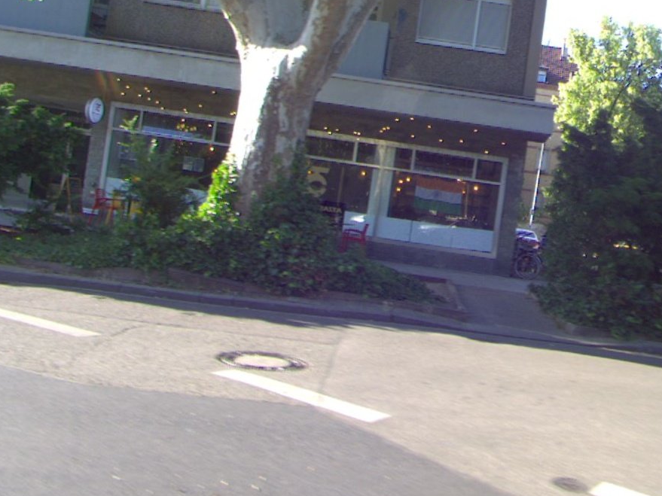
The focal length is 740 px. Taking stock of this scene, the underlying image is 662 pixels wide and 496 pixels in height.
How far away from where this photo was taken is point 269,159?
10.7 metres

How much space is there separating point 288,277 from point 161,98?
10460 millimetres

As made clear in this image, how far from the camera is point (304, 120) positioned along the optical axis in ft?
35.4

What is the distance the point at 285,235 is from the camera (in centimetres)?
1036

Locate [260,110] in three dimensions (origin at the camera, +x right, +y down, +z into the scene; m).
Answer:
(-0.94, -1.85, 10.72)

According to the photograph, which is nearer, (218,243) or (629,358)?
(629,358)

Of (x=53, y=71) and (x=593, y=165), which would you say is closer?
(x=593, y=165)

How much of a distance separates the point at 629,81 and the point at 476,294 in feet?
169

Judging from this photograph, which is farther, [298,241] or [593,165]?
[593,165]

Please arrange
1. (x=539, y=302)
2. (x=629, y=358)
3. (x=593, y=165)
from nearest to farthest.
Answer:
1. (x=629, y=358)
2. (x=593, y=165)
3. (x=539, y=302)

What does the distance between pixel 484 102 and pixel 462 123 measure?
708 mm

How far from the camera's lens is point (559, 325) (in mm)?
10568

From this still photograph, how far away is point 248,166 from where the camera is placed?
1073 cm

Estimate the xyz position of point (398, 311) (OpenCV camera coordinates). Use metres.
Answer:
(0.91, 0.81, 9.99)

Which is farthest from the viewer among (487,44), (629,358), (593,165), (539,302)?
(487,44)

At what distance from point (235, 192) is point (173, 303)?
73.1 inches

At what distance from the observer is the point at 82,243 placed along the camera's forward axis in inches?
461

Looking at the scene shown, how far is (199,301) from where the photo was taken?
1000 centimetres

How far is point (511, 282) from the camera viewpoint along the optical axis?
16043 mm

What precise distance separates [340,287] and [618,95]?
55788 millimetres

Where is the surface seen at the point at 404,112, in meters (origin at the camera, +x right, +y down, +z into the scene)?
(1.65, -2.93, 16.65)

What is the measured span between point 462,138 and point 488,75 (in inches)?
64.9

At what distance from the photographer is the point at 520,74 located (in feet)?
57.6
